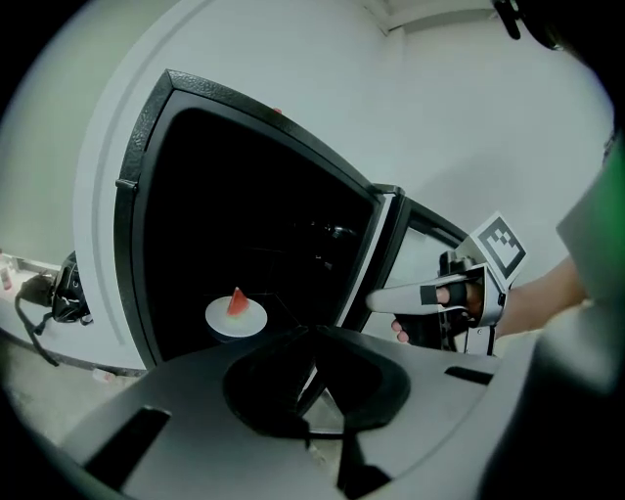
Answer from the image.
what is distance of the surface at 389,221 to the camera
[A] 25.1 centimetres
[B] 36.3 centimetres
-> A
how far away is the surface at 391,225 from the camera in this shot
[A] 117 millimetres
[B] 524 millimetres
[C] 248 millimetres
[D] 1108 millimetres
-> C
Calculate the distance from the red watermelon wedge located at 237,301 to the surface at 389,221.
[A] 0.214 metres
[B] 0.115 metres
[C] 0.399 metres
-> C
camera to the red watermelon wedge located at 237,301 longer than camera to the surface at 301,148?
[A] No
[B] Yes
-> B
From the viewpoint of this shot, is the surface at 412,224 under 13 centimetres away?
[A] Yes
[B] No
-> B
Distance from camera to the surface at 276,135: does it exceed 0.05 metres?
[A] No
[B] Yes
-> B
